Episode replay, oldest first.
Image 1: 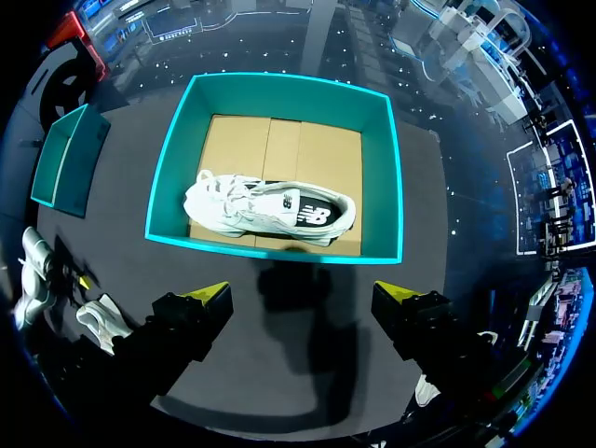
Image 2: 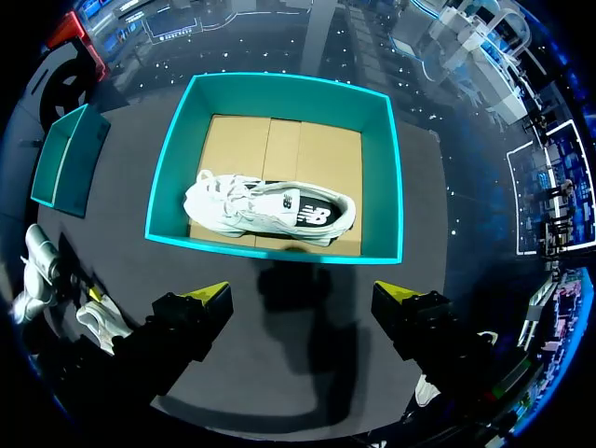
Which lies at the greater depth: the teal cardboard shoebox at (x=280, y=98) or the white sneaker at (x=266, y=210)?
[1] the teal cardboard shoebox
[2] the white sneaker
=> 1
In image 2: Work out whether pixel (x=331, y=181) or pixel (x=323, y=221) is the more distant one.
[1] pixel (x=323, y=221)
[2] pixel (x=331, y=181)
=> 2
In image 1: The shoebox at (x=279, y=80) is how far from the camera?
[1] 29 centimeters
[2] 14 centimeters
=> 1
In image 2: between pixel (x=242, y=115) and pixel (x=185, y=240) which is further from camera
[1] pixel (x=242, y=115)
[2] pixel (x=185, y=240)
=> 1
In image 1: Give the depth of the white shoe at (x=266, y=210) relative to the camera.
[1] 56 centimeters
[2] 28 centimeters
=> 2
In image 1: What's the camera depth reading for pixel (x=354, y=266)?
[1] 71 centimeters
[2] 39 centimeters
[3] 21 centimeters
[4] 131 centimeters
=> 2
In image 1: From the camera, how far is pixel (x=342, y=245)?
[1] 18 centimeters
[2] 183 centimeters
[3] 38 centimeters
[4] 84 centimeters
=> 3
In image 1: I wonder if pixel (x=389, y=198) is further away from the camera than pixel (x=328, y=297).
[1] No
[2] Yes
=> 1
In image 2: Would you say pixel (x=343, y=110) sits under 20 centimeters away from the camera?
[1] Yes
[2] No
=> 2
